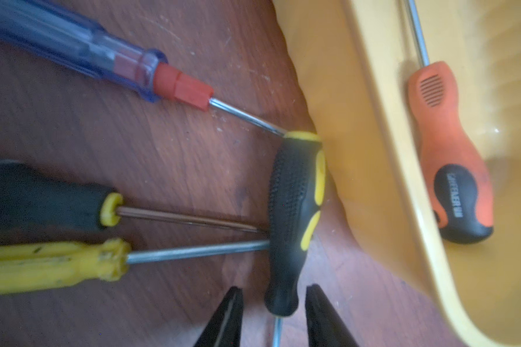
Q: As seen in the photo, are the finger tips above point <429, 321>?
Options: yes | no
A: yes
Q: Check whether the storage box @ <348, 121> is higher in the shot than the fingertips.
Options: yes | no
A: yes
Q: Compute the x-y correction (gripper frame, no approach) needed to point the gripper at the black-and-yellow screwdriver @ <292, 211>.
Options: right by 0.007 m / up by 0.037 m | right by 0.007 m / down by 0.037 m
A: right by 0.007 m / up by 0.037 m
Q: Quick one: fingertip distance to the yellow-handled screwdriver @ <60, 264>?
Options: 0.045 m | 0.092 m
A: 0.092 m
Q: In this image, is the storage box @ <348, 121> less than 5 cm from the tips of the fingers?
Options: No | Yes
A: No
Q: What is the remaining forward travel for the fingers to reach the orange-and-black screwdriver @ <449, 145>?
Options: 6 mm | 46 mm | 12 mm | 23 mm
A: 46 mm
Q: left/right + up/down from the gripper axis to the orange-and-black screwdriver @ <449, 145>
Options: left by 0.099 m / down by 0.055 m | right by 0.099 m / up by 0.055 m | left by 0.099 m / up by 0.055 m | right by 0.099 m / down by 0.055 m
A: right by 0.099 m / up by 0.055 m
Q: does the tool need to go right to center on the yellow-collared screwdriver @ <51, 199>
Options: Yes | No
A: No
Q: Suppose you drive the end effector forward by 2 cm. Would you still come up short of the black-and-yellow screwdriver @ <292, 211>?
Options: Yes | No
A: No
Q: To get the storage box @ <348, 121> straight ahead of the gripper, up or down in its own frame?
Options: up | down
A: up
